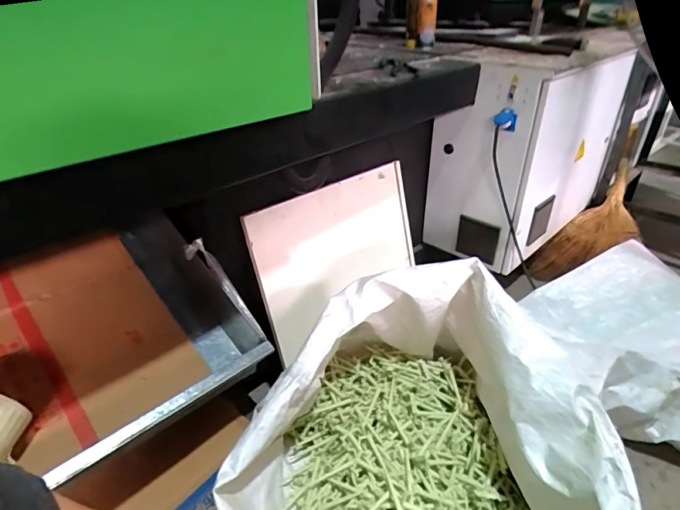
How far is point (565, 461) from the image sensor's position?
0.684 m

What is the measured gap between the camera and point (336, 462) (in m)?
0.830

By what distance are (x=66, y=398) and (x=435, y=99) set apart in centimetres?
104.6

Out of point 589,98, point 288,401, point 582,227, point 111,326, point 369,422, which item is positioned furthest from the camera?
point 582,227

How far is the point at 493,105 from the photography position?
4.001ft

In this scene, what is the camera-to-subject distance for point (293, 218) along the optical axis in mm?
1069

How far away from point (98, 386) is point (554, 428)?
86.5cm

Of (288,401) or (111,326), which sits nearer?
(288,401)

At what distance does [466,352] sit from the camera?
35.89 inches

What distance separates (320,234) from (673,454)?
3.386 feet

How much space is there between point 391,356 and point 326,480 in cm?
31.2

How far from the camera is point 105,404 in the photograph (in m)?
0.888

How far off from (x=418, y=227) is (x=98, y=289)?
1058 millimetres

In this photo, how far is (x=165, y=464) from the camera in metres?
0.973

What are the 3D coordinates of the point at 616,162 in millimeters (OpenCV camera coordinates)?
(1095, -368, 1693)

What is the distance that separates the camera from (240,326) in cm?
103.4

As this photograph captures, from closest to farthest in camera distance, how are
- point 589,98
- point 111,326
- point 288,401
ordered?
point 288,401 → point 111,326 → point 589,98

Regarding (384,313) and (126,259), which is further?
(126,259)

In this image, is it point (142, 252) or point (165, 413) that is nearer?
point (165, 413)

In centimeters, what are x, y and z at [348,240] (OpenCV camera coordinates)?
(2.4, -4.0, 120.4)

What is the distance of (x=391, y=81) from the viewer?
38.12 inches

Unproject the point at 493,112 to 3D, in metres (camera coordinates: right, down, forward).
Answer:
(0.450, -0.415, 1.249)

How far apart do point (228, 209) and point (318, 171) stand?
0.753 feet
